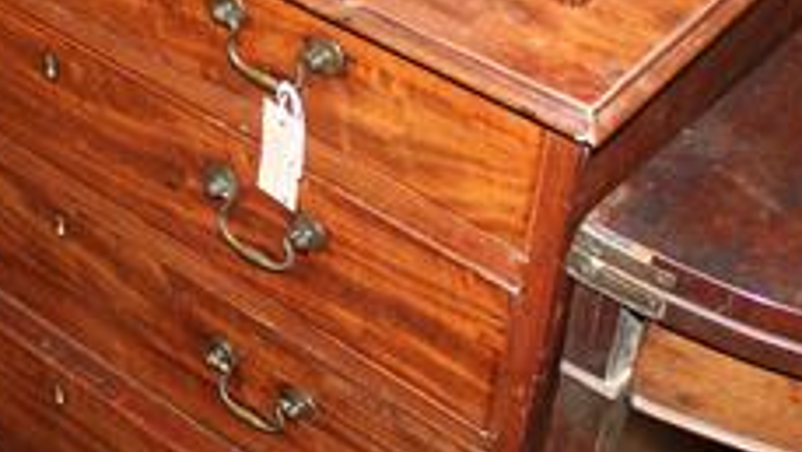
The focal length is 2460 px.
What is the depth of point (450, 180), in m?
1.488
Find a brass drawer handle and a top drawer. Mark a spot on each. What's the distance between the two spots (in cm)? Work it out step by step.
Brass drawer handle: at (267, 82), depth ≈ 154.4 cm
Top drawer: at (148, 1), depth ≈ 160.4 cm
Gap in the image plane ≈ 9.5 cm
Depth gap = 160.4 - 154.4 = 6.0 cm
Total distance = √(gap in the image plane² + depth gap²) = √(9.5² + 6.0²) = 11.2 cm
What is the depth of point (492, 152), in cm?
145.9
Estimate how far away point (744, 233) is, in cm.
145.4
